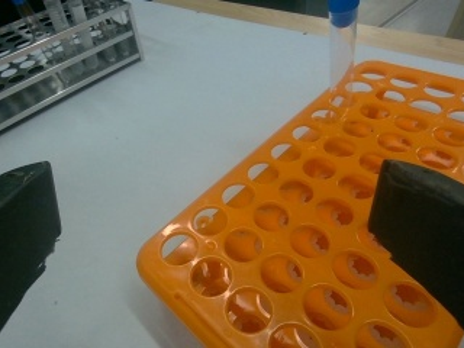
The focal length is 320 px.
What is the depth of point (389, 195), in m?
0.076
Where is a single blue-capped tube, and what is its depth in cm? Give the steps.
Location: (342, 39)
Endpoints: (331, 58), (354, 58)
Apparent span = 354 - 331 = 23 px
Physical span ~ 1.3 cm
Depth = focal length * physical span / apparent span = 320 * 1.3 / 23 = 18.1 cm
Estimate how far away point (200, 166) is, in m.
0.268
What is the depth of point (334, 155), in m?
0.190
